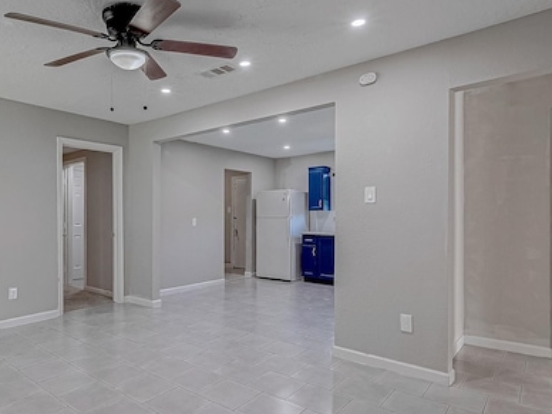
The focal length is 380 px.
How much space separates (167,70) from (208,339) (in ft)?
8.54

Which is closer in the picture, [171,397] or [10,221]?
[171,397]

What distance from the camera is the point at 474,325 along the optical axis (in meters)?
4.15

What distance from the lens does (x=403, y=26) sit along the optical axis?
2825 mm

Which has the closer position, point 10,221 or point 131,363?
point 131,363

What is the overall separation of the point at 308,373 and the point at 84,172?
465 cm

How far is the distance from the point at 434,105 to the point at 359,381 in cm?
214

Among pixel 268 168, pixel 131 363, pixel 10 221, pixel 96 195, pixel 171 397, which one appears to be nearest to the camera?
pixel 171 397

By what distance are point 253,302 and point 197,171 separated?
2.41 m

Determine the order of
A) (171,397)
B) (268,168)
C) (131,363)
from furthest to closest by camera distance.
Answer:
(268,168), (131,363), (171,397)

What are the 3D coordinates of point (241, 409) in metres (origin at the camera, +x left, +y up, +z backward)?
(0.24, -1.30, -2.40)

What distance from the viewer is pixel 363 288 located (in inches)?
133

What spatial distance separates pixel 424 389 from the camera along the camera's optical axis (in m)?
2.93

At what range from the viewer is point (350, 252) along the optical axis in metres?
3.44

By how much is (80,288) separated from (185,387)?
4416mm

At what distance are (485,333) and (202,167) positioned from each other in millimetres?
4500

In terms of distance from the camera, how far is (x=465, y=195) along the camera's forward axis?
13.8 feet

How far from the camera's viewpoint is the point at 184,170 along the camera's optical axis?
241 inches

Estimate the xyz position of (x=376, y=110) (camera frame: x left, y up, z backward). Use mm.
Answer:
(-776, 787, -3359)

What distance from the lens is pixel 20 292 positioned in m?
3.86

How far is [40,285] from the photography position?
406 centimetres

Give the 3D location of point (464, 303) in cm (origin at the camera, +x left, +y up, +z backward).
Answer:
(-182, -98, -419)

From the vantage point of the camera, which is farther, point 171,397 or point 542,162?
point 542,162
